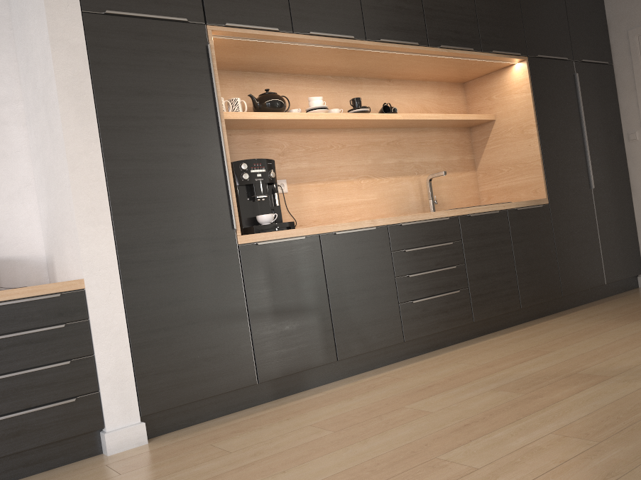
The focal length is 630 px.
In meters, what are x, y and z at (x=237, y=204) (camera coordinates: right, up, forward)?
(-0.43, 0.18, 3.27)

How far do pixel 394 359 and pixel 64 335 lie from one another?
1881 mm

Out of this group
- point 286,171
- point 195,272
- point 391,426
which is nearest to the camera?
point 391,426

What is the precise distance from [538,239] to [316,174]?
1.68 meters

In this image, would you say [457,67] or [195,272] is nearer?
[195,272]

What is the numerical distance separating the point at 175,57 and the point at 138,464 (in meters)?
1.82

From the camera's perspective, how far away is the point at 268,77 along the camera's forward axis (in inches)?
157

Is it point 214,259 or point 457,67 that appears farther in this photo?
point 457,67

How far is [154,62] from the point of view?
291 cm

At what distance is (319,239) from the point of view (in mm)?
3375

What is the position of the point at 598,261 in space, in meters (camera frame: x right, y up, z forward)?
(2.18, -0.17, 4.97)

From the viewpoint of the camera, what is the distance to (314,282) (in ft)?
10.9

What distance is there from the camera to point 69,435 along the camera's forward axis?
2538 mm

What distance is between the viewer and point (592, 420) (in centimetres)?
222

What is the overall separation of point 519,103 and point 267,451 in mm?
3425

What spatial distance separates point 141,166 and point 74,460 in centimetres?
129

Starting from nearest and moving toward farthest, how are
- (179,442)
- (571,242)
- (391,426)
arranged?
(391,426) < (179,442) < (571,242)

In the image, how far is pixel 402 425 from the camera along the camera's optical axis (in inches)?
97.2

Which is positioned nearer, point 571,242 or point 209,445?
point 209,445

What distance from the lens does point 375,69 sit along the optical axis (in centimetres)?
429

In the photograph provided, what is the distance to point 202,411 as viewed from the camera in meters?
2.94

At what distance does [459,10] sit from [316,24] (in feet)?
4.10

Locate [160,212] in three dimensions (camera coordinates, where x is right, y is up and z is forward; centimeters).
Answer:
(-73, 13, 286)
